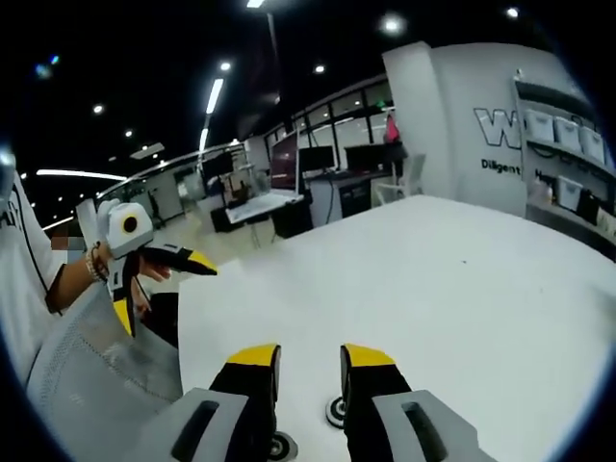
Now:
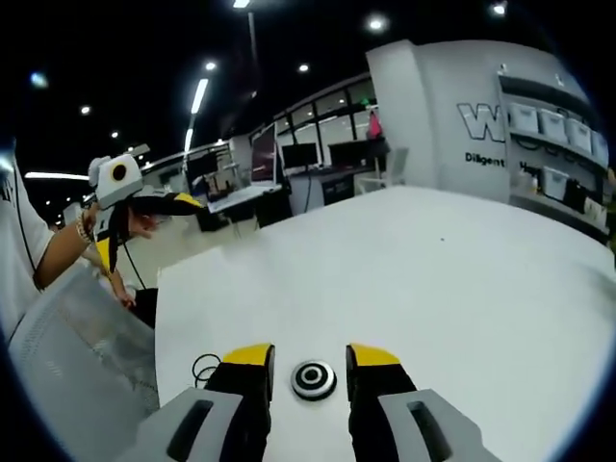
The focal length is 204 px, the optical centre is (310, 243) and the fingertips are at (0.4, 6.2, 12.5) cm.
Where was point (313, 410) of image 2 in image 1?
[340, 435]
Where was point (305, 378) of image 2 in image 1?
[339, 410]
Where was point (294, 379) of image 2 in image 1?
[328, 411]
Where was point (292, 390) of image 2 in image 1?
[325, 420]
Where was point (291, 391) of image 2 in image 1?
[322, 419]
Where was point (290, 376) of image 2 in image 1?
[324, 407]
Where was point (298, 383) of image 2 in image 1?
[333, 414]
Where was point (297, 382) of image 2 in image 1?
[332, 414]
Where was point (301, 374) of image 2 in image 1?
[336, 407]
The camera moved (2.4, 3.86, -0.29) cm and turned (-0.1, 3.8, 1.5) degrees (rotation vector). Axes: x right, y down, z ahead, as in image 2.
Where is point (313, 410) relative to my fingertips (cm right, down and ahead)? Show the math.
In image 1: (340, 435)
Lens distortion: too large to triangulate
Depth by eye ~ 14.2 cm
Right of the camera ~ 0.2 cm
Down from the camera ~ 15.5 cm
From the fingertips = (right, down, depth) - fingertips = (0.2, 15.5, 14.2) - (0.4, 6.2, 12.5) = (-0.2, 9.3, 1.7) cm
Between the fingers? no
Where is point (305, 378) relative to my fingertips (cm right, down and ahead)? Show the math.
In image 1: (339, 410)
Lens distortion: too large to triangulate
Depth by eye ~ 15.9 cm
Right of the camera ~ -0.5 cm
Down from the camera ~ 12.5 cm
From the fingertips = (right, down, depth) - fingertips = (-0.5, 12.5, 15.9) - (0.4, 6.2, 12.5) = (-0.9, 6.3, 3.4) cm
Between the fingers? no
